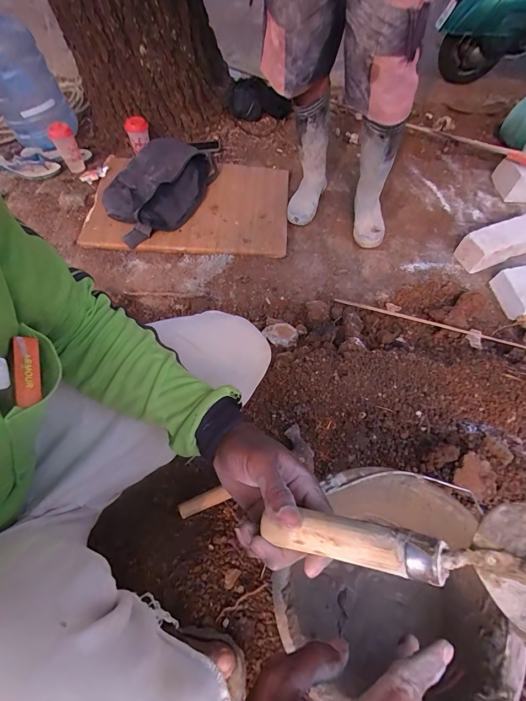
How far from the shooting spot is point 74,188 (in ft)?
4.248

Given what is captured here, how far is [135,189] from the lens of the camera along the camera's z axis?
1.174m

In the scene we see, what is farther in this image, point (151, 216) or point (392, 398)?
point (151, 216)

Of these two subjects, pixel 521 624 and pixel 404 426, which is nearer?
pixel 521 624

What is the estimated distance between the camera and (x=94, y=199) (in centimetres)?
126.2

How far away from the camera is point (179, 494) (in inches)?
23.97

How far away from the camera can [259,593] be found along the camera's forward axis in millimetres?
496

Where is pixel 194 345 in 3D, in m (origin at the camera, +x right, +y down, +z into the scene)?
(-0.097, -0.007, 0.476)

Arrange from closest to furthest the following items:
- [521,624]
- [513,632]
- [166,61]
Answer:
[521,624]
[513,632]
[166,61]

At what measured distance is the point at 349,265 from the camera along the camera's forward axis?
116.9 centimetres

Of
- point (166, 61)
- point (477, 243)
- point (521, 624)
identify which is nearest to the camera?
point (521, 624)

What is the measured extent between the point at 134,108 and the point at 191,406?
1.518 m

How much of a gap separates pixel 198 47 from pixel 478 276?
1.396 meters

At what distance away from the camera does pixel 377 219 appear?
1.129m

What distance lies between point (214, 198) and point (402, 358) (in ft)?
2.997

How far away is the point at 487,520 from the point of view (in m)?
0.231

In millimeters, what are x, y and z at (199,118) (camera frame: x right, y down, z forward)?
(-277, -1019, 1485)

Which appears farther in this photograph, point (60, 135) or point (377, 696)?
point (60, 135)

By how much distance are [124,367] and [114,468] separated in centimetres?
12.1

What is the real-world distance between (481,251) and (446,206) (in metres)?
0.325

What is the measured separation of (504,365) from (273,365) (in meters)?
0.594

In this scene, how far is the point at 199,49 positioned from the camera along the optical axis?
1363mm

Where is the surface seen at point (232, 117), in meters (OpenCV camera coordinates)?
(-0.142, -1.082, 1.570)
